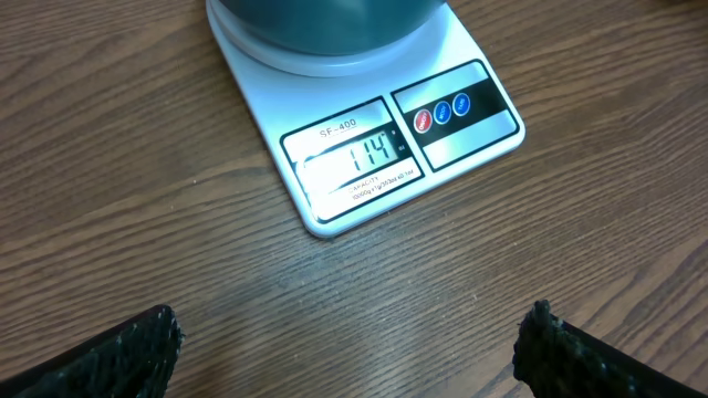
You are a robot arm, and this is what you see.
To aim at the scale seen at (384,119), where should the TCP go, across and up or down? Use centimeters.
Right 1.7 centimeters, then up 2.1 centimeters

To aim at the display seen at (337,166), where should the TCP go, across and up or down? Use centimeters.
Left 0.9 centimeters, then up 0.0 centimeters

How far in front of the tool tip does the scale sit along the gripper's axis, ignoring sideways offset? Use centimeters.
14.1 centimeters

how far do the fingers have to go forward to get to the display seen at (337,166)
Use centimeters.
11.9 centimeters

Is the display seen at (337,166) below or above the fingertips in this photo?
Above

